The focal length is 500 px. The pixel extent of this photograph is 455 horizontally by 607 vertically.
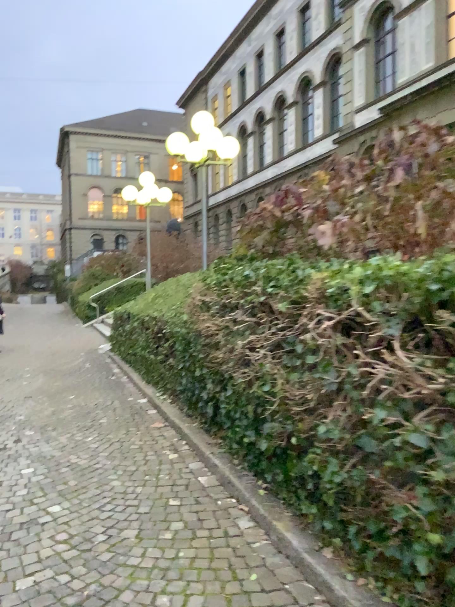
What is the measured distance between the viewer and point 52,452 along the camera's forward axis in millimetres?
4301

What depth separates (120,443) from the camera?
449cm

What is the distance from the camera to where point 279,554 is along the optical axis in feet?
8.68

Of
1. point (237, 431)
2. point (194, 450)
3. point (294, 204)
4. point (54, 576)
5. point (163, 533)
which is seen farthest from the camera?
point (194, 450)

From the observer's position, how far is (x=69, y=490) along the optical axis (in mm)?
3516

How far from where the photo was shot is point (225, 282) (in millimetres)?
4195

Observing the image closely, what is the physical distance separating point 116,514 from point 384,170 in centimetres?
291

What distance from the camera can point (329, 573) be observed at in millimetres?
2354

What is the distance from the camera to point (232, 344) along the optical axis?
13.1ft

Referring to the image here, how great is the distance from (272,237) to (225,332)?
965 millimetres

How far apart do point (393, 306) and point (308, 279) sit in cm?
78

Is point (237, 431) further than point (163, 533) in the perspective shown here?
Yes

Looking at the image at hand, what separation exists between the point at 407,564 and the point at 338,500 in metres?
0.56

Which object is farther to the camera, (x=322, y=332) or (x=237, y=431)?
(x=237, y=431)

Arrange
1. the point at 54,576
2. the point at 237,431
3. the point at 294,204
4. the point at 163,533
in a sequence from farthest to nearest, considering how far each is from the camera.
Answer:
the point at 294,204
the point at 237,431
the point at 163,533
the point at 54,576

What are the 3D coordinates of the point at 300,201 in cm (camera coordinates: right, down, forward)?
(58, -74, 388)

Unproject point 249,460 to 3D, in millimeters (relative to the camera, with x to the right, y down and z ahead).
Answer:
(158, 1151, 3541)

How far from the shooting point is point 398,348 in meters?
2.34

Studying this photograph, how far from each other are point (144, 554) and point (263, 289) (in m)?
1.85

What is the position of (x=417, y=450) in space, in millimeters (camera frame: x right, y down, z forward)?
(764, 616, 2012)

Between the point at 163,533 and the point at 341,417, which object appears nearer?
the point at 341,417

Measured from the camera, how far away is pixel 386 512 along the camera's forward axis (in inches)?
83.8

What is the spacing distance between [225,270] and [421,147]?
5.95 ft
